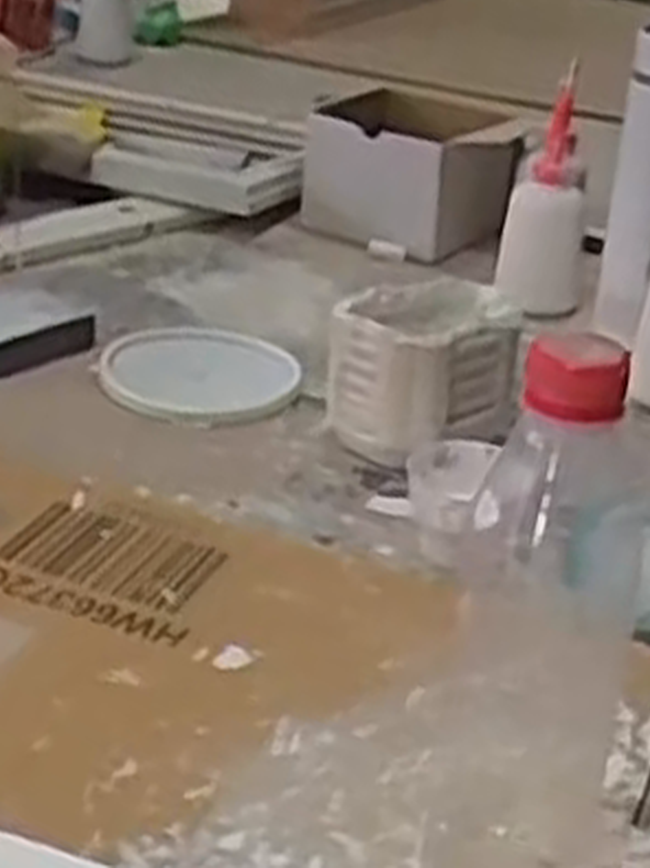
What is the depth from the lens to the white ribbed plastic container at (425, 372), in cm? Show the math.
Opposite edges: (327, 369), (517, 369)
Actual size across the line of sight ≈ 11.4 cm
Apparent size = 517 − 327 = 190 px
Focal length ≈ 1450 px
Distance from the camera = focal length × actual size / apparent size = 1450 × 11.4 / 190 = 87.0 cm
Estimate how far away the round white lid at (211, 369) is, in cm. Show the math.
Opposite edges: (96, 364), (302, 383)
Actual size across the line of sight ≈ 13.5 cm
Apparent size = √((302 − 96)² + (383 − 364)²) = 207 px
Distance from the camera = focal length × actual size / apparent size = 1450 × 13.5 / 207 = 94.6 cm
